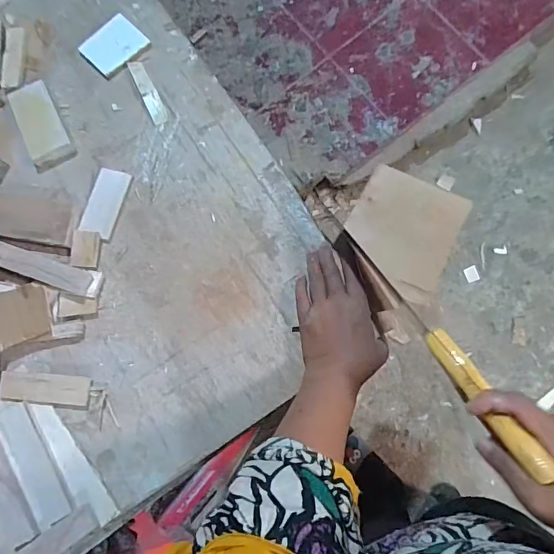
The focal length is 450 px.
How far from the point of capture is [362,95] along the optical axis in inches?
47.43

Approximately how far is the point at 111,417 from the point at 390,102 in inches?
40.32

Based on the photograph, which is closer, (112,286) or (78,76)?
(112,286)

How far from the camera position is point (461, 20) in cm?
121.3

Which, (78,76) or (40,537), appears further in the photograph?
(78,76)

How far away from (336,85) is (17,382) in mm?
1034

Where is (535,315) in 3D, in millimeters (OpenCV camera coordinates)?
(669, 99, 1124)

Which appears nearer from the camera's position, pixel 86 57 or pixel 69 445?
pixel 69 445

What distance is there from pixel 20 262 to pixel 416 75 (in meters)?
1.039

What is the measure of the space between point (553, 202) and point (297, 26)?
0.834 metres

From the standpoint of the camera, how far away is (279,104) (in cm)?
123.4

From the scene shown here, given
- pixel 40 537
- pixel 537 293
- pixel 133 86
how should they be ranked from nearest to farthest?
pixel 40 537, pixel 133 86, pixel 537 293

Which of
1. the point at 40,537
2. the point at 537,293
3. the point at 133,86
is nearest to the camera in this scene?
the point at 40,537

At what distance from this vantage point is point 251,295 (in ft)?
1.756

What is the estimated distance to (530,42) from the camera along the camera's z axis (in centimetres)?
115.5

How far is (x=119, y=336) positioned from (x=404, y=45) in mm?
1082

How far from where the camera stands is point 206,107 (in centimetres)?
59.9

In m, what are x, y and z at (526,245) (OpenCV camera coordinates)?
(0.666, -0.082, 1.175)

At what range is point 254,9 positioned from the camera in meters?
1.304

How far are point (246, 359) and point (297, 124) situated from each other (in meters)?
0.862

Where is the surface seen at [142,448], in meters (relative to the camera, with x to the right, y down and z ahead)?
(-0.149, 0.192, 0.505)

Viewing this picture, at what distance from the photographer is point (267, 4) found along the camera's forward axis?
4.269 feet

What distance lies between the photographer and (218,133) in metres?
0.586
